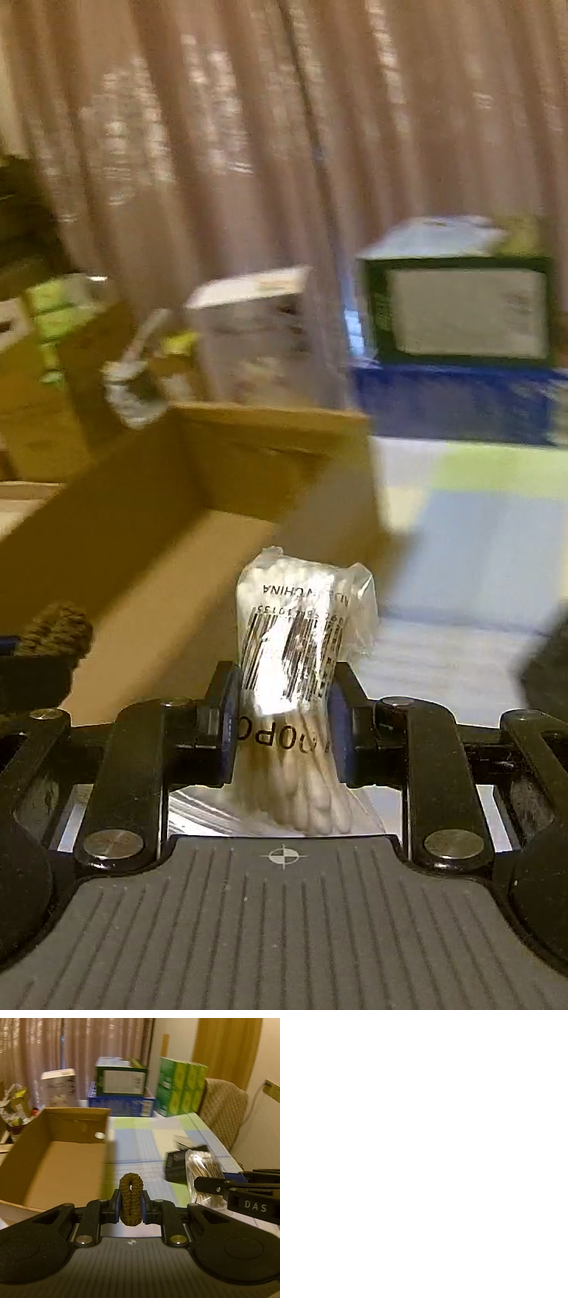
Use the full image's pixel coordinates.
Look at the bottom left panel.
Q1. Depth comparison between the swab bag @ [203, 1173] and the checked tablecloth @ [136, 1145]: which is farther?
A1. The checked tablecloth.

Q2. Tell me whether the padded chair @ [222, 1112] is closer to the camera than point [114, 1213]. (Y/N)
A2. N.

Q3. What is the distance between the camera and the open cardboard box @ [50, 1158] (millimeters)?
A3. About 430 millimeters.

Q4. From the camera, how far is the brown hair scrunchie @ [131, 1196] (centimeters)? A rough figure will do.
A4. About 13 centimeters.

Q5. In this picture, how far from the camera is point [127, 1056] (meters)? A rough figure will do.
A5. About 1.32 meters.

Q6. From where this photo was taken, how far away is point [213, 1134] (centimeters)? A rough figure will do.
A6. About 67 centimeters.

